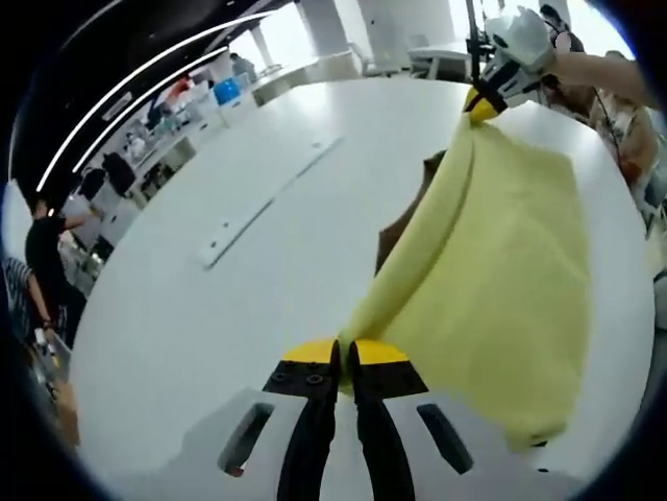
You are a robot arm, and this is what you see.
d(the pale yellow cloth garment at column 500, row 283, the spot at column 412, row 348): 0.088 m
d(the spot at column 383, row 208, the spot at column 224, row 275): 0.193 m
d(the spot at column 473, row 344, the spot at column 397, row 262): 0.082 m
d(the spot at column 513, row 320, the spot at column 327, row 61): 3.166 m
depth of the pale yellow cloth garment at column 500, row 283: 0.140 m
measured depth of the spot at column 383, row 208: 0.224 m
